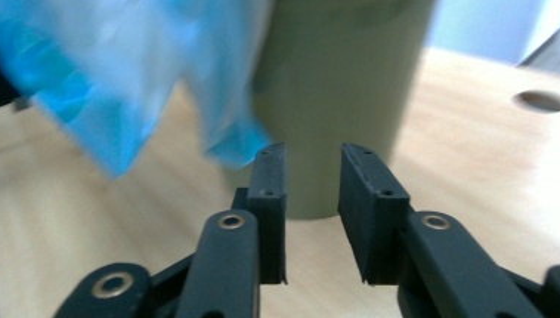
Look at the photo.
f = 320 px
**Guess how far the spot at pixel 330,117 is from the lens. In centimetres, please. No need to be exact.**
20 cm

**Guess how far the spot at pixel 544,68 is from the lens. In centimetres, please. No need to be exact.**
165 cm

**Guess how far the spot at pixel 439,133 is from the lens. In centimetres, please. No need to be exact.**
33 cm

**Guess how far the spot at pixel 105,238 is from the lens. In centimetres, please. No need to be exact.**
27 cm

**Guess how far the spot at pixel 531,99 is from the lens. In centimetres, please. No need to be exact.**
38 cm

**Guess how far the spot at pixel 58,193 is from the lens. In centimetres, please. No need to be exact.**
32 cm

